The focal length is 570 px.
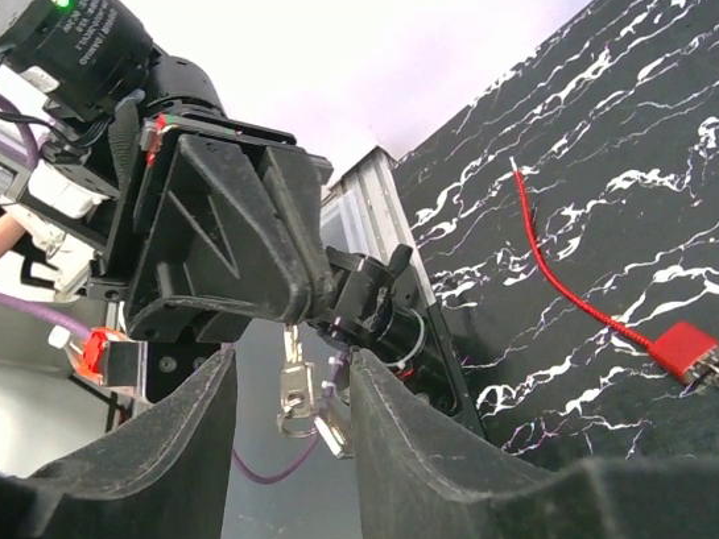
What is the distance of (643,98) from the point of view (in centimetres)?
56.5

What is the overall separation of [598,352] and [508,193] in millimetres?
210

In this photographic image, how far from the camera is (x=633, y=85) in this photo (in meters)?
0.578

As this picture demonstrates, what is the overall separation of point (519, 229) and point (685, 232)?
147 mm

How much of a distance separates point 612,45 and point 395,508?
25.69 inches

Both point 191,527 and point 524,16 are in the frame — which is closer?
point 191,527

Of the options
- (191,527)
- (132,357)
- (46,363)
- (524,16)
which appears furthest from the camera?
(46,363)

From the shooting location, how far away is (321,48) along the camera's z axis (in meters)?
0.697

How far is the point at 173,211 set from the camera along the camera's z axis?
211mm

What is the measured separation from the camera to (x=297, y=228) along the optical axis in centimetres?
18.2

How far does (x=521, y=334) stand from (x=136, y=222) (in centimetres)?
39.1

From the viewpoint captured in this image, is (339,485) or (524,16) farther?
(524,16)

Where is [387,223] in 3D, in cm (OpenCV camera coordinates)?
(3.3, -5.7, 73.0)

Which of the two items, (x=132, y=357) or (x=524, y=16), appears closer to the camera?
(x=132, y=357)

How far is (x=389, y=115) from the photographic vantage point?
30.67 inches

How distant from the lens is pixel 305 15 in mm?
667

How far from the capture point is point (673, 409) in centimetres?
41.5

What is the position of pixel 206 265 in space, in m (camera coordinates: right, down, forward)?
(-0.057, -0.001, 0.209)

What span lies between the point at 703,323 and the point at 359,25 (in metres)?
0.482

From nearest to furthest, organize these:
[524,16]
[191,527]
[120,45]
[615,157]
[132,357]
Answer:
1. [191,527]
2. [120,45]
3. [132,357]
4. [615,157]
5. [524,16]

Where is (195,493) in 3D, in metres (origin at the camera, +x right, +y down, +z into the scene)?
(-0.026, 0.035, 0.087)

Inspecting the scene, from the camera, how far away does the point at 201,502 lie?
9.2 centimetres

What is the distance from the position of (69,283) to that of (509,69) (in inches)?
44.93
